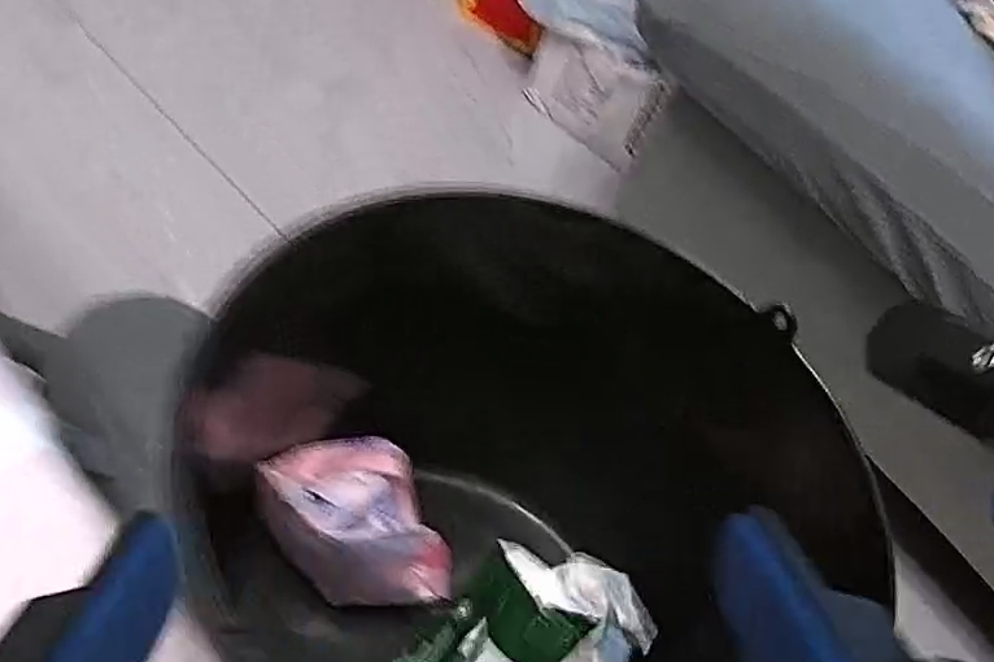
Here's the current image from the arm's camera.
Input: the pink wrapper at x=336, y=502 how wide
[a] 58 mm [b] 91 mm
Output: [a]
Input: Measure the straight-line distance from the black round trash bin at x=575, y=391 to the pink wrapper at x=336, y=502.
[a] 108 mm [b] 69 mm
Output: [a]
